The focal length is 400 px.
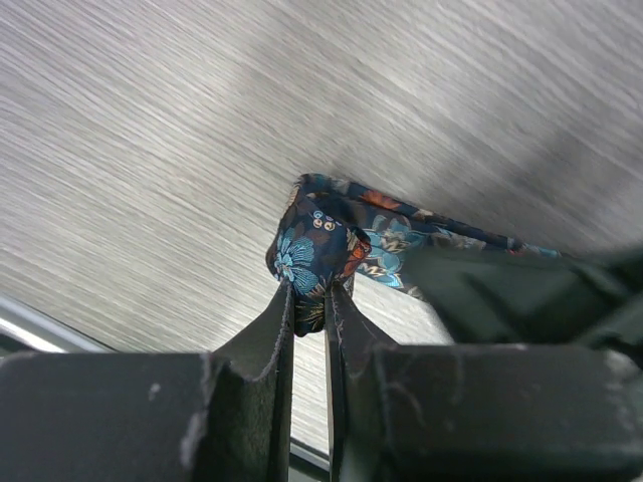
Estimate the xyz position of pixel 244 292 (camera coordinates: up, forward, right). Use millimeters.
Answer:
(-30, 240, -47)

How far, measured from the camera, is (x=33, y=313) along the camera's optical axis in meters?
0.253

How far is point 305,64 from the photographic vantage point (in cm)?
19.1

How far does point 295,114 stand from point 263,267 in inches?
3.49

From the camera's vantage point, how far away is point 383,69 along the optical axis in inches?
7.51

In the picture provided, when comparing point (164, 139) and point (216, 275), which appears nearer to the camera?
point (164, 139)

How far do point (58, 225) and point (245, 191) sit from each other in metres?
0.115

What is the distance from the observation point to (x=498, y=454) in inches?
1.16

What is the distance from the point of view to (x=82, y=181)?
8.60 inches

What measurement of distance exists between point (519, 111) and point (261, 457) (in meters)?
0.197

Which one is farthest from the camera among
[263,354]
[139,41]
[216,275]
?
[216,275]

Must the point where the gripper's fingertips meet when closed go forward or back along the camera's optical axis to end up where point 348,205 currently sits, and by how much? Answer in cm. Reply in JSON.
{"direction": "forward", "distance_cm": 4.7}

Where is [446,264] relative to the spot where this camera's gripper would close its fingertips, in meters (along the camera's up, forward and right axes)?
(0.008, 0.034, 0.061)

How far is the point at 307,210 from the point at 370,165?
74mm

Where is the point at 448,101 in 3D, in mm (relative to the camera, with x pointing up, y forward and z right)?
(70, 195, 62)

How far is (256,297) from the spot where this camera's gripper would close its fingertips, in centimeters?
10.0

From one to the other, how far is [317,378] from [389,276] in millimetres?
93

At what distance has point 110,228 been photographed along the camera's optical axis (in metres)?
0.228

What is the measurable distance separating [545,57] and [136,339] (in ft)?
0.928

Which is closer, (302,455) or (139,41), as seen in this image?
(139,41)

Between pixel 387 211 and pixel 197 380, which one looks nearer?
pixel 197 380

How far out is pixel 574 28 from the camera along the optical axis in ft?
0.592

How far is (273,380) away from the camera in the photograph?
6.6cm

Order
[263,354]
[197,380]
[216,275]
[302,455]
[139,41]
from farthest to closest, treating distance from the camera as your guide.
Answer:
1. [302,455]
2. [216,275]
3. [139,41]
4. [263,354]
5. [197,380]

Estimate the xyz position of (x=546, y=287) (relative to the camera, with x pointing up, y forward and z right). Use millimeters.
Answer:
(-18, 157, 90)

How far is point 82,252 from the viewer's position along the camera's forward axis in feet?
0.771

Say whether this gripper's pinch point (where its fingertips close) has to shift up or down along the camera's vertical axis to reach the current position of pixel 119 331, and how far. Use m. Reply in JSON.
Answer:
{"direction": "down", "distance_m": 0.040}
